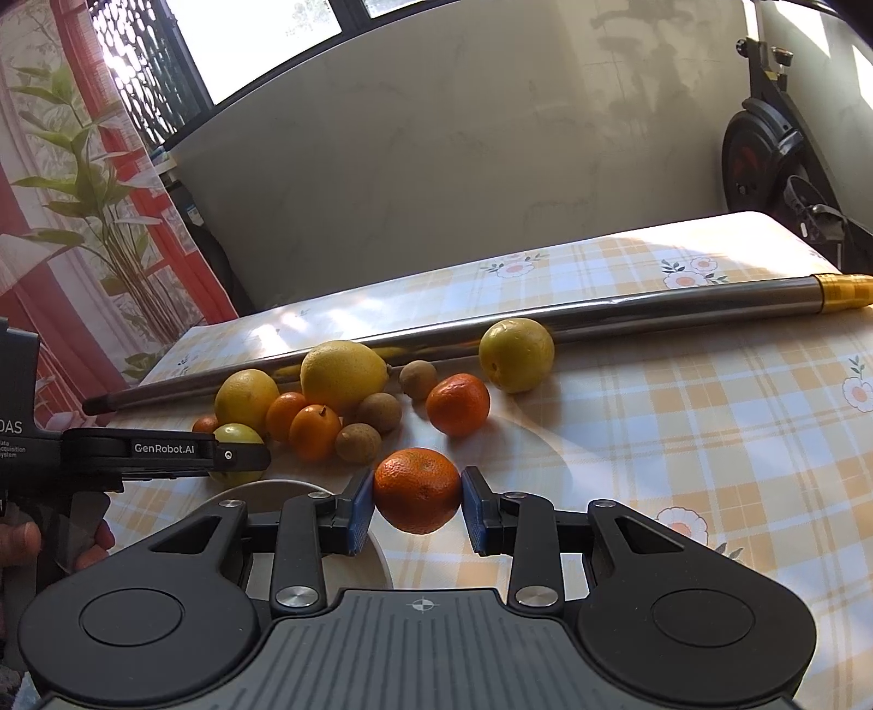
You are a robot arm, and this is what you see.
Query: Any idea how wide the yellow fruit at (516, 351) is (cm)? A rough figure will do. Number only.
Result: 5
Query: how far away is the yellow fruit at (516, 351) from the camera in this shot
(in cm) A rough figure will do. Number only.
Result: 24
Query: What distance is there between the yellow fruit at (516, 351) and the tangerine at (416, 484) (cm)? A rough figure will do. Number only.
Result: 13
